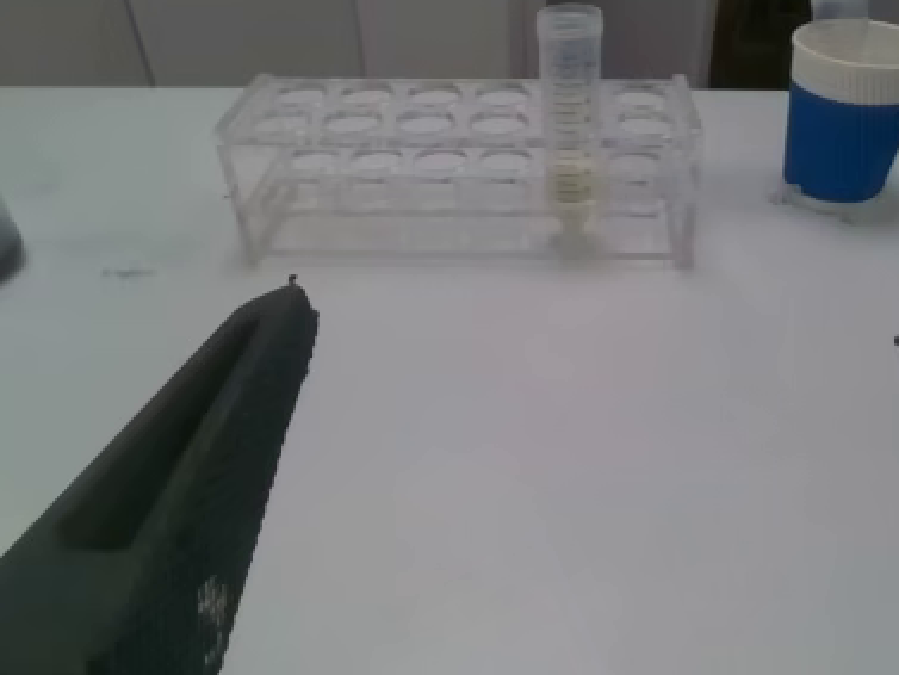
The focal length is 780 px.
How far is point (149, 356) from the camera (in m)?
0.36
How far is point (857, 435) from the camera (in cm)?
31.8
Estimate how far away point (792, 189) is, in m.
0.47
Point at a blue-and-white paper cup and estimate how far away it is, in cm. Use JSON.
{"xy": [842, 170], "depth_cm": 43.6}
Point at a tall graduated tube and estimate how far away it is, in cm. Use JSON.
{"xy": [566, 22], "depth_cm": 35.9}
